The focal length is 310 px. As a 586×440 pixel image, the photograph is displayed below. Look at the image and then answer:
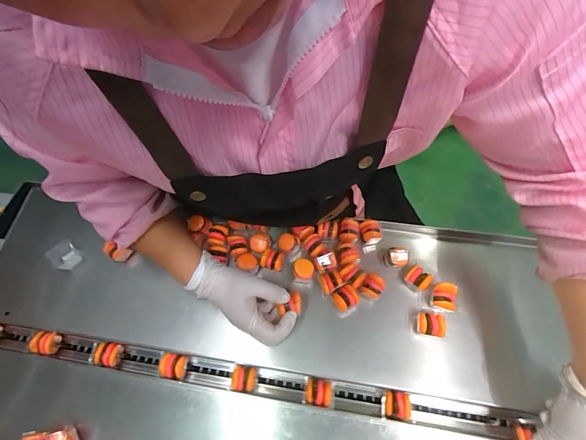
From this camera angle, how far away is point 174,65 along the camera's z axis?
201 millimetres

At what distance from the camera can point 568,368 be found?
328mm

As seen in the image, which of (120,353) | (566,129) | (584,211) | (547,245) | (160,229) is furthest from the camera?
(120,353)

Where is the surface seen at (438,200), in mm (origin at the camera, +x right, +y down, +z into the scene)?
(674, -92, 1455)

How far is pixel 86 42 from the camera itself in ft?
0.65

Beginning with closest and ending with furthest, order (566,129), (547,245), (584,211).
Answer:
(566,129), (584,211), (547,245)

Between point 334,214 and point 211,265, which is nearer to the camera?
point 211,265

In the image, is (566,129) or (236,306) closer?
(566,129)

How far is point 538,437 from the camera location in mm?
344

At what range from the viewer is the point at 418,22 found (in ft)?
0.69

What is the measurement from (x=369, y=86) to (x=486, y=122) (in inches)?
4.24

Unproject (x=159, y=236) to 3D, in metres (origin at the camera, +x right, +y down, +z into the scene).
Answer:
(-0.170, 0.021, 0.400)

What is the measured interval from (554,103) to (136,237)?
0.45 m

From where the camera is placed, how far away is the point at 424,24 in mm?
211

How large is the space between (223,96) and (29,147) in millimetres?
241

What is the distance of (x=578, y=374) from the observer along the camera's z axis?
0.32 m

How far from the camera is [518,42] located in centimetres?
21.6

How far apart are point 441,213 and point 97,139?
1.45 m

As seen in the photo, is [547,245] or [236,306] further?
[236,306]

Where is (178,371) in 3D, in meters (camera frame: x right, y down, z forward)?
(-0.159, 0.210, 0.437)

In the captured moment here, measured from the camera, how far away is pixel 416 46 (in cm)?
21.9

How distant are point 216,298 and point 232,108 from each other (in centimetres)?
25.0

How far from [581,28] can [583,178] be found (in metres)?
0.13
